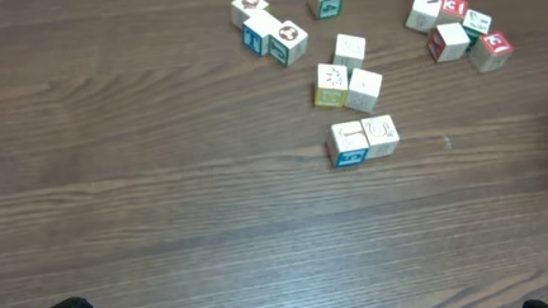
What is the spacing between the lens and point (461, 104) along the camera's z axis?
1.468ft

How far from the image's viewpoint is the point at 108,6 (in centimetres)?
49.1

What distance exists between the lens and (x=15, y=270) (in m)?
0.34

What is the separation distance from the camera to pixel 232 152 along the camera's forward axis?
15.84 inches

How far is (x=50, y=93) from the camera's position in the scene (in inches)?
16.78

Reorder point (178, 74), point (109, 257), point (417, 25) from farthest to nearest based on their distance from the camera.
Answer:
point (417, 25) → point (178, 74) → point (109, 257)

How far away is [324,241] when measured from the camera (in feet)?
1.19

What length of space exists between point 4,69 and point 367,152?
37.7 centimetres

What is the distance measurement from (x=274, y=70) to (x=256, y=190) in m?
0.15

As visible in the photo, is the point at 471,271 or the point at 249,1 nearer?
the point at 471,271

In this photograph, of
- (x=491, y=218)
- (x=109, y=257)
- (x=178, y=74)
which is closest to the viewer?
(x=109, y=257)

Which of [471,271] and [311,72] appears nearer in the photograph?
[471,271]

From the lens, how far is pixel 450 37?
456mm

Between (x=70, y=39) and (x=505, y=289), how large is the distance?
1.651ft

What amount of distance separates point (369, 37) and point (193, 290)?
0.34 m

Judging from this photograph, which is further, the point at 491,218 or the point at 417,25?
the point at 417,25

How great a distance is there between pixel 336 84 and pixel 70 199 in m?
0.27

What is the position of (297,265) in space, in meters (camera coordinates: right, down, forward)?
(0.021, 0.096, 0.350)

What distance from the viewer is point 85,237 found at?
353 millimetres

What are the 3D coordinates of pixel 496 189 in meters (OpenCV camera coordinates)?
(0.222, 0.035, 0.396)

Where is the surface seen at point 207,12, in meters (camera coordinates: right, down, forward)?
(-0.077, -0.165, 0.496)

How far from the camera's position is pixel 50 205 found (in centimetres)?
36.6

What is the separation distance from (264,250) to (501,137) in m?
0.28
